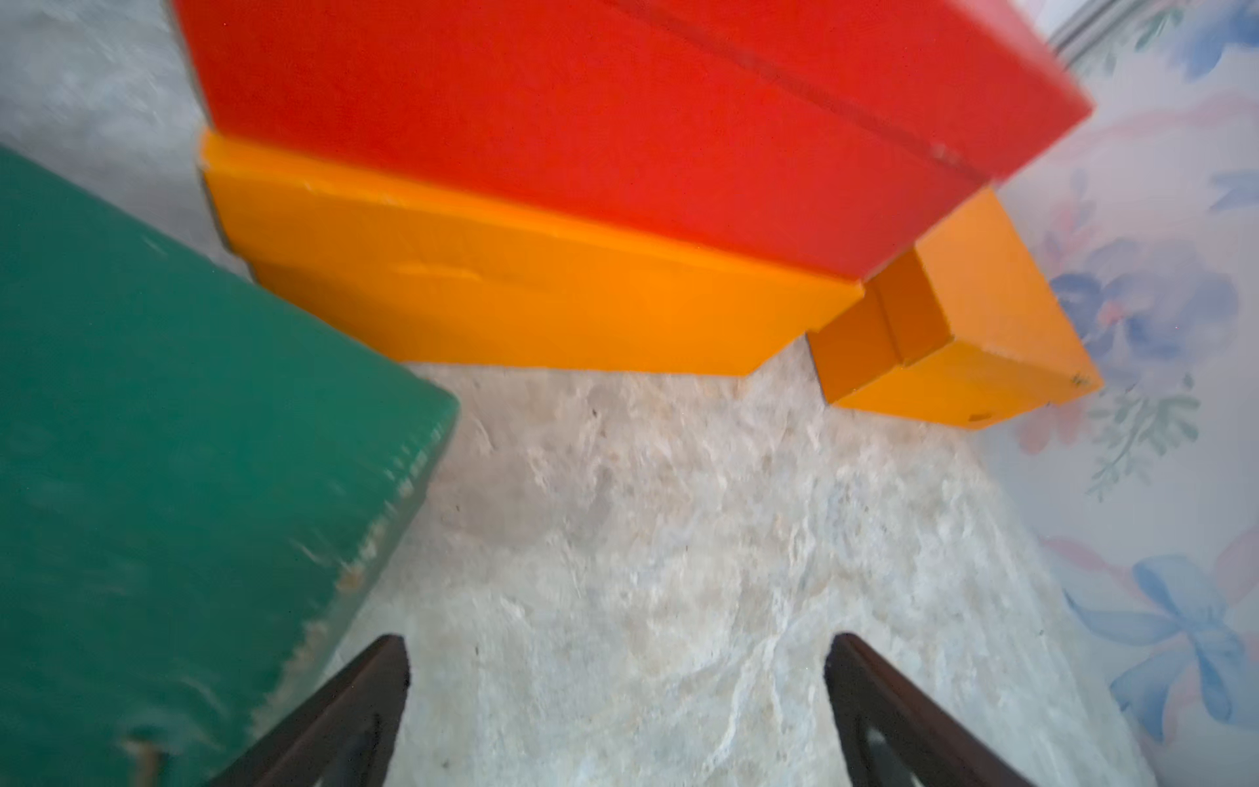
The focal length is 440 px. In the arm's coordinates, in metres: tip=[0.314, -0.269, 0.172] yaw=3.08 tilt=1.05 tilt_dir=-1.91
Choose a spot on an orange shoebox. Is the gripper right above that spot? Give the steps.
Orange shoebox: pixel (955, 348)
Going straight down, the gripper lands at: (485, 661)
Offset right in the picture: about 0.303 m
Offset up in the picture: about 0.195 m
Picture right, in the arm's axes = (cos(yaw), sin(yaw)) = (cos(3.08), sin(3.08)) = (-0.998, 0.062)
Picture up, in the arm's axes = (-sin(yaw), cos(yaw)) = (-0.062, -0.998)
Move = offset right * picture right + offset up * picture up = 0.303 * (-0.998, 0.062) + 0.195 * (-0.062, -0.998) = (-0.314, -0.176) m
New position = tip + move = (0.314, -0.269) + (-0.314, -0.176) = (0.000, -0.445) m
Length of the move = sqrt((-0.314)^2 + (-0.176)^2) = 0.360 m
Lined up (within 0.02 m)? 0.360 >= 0.02, so no
